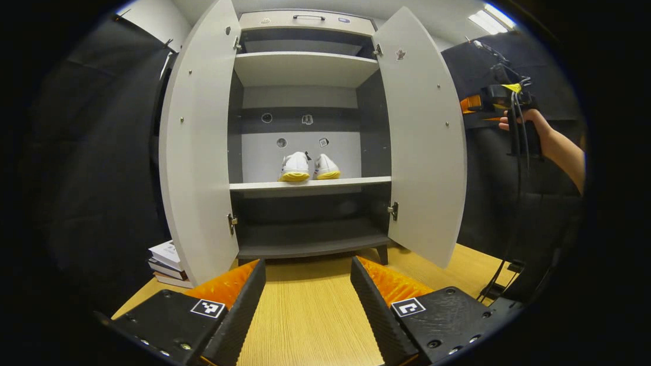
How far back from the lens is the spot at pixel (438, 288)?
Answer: approximately 368 mm
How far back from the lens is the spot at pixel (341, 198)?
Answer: approximately 749 mm
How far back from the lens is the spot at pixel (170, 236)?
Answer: approximately 696 mm
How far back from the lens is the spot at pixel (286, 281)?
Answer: approximately 476 mm
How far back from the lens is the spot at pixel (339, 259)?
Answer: approximately 602 mm
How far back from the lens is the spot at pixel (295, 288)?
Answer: approximately 441 mm
